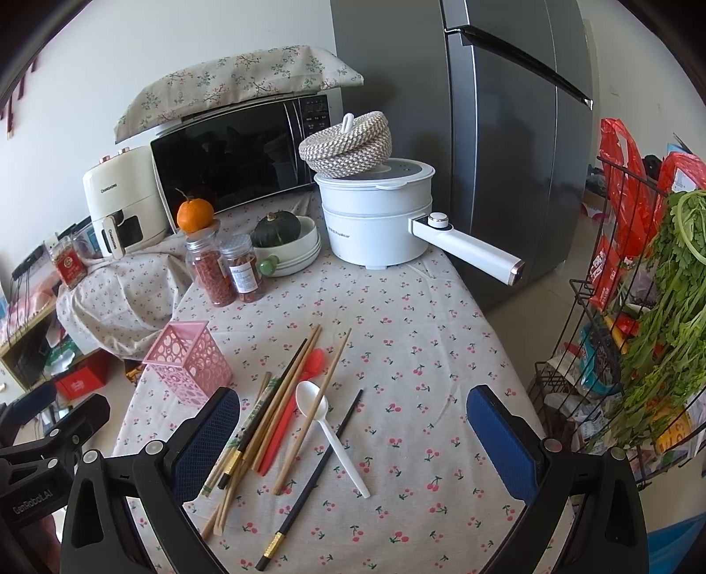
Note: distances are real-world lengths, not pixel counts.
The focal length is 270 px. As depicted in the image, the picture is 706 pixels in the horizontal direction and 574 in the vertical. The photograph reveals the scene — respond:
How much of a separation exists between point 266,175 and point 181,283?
359mm

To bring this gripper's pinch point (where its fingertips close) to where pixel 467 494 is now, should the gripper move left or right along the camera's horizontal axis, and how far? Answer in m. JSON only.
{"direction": "right", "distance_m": 0.111}

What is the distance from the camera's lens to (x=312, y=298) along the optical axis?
0.484 meters

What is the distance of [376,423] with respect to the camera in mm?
295

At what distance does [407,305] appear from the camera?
0.447 m

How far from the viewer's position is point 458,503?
20.4 centimetres

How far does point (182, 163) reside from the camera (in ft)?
1.534

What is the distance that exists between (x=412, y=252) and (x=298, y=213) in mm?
374

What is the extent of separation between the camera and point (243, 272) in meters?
0.448

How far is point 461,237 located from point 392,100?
19.13 inches

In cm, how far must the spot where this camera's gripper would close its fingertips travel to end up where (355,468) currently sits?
18.0

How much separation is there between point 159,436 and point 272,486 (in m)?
0.192

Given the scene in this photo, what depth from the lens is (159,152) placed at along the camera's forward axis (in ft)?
1.371

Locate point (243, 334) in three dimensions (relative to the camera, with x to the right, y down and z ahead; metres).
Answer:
(-0.186, 0.040, 0.427)

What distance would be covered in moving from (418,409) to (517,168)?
620 millimetres

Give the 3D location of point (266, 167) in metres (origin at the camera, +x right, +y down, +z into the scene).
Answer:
(-0.220, -0.356, 0.582)

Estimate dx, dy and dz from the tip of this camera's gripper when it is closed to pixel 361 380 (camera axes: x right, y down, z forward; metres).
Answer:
(0.007, 0.054, 0.216)

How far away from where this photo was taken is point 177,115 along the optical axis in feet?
1.228

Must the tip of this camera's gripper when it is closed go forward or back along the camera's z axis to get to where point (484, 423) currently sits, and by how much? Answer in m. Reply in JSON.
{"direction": "back", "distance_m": 0.038}

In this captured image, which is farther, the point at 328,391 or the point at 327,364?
the point at 327,364

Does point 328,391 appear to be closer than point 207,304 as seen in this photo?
Yes

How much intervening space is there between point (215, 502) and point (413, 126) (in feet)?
2.682

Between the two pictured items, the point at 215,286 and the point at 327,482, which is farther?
the point at 215,286

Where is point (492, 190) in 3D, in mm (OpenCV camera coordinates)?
(315, -277, 524)

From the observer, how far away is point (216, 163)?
51.3 cm

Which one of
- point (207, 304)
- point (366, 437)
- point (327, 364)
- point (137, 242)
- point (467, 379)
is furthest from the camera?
point (137, 242)

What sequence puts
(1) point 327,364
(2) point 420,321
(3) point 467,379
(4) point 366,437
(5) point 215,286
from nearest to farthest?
1. (4) point 366,437
2. (3) point 467,379
3. (1) point 327,364
4. (2) point 420,321
5. (5) point 215,286
